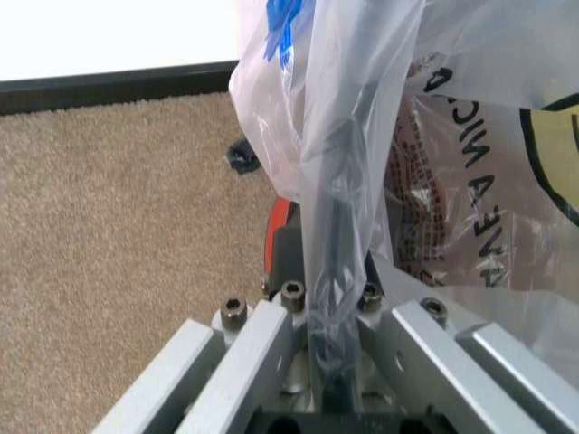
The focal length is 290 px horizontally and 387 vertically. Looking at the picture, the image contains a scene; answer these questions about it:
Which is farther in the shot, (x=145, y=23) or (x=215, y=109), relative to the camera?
(x=215, y=109)

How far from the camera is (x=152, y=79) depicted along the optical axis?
42.5 centimetres

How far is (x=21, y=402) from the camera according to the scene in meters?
0.360

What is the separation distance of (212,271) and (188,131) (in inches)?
6.64

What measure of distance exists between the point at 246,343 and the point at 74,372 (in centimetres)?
41.9

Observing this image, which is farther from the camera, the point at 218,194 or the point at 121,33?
the point at 218,194

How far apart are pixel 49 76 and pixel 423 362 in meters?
0.506

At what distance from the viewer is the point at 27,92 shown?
0.396m

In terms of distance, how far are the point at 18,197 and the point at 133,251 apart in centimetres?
16.4

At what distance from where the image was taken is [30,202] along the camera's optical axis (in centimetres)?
40.4

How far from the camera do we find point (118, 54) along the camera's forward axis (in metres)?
0.385

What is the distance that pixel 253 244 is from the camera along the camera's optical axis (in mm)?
444

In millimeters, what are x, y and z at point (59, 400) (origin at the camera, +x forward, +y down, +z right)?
(366, 171, -288)

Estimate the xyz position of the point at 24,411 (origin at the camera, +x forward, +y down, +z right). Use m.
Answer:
(0.358, 0.177, -0.323)

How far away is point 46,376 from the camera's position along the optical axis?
369mm

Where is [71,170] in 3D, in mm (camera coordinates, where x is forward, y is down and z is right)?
(419, -52, -313)

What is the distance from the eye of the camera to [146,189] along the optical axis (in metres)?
0.432

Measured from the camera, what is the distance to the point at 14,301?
378 mm

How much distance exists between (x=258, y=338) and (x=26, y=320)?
0.453m

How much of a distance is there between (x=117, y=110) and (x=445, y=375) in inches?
19.85

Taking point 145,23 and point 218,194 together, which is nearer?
point 145,23
